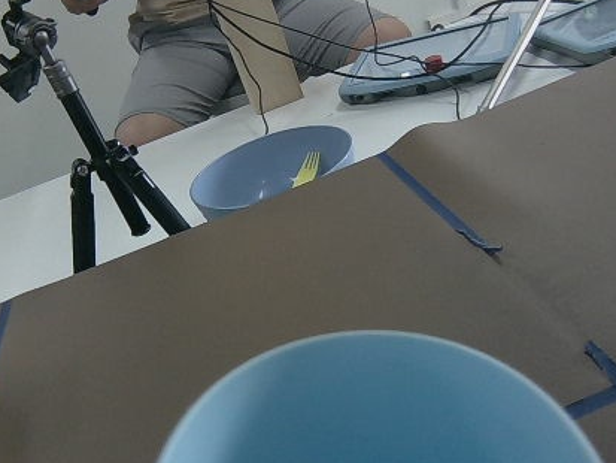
Give the depth of pixel [288, 69] relative to the camera. Report lengths in metres. Roughly is fine.

Close to 1.3 metres.

Depth estimate for pixel [221, 81], please. Report lengths in metres. Roughly is fine.

Roughly 1.6 metres.

Say the depth of pixel [228, 99]. Report lengths in metres. Roughly is fine.

The camera is 1.6 metres from pixel [228, 99].

